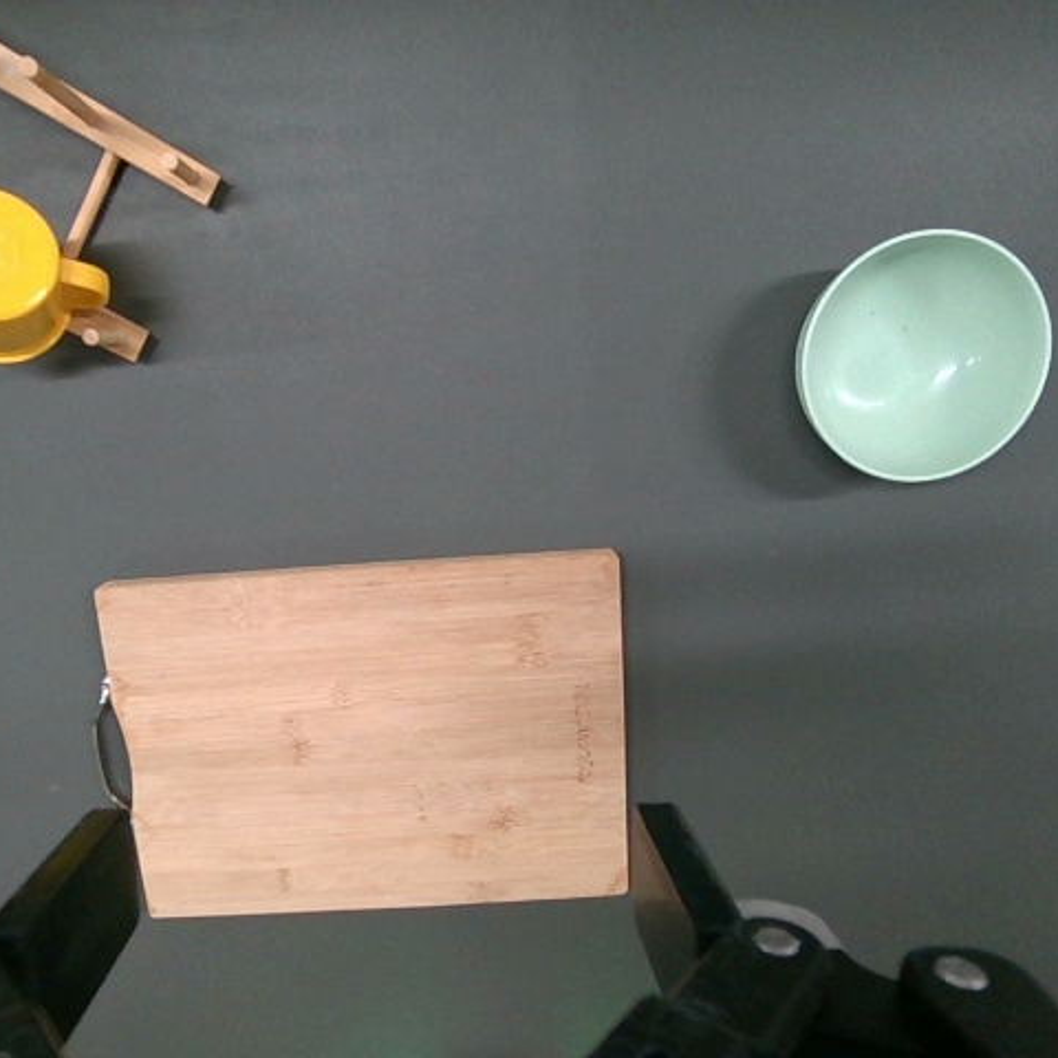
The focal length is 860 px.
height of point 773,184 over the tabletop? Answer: ~0 millimeters
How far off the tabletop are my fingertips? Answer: ~379 millimeters
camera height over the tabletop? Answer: ~527 millimeters
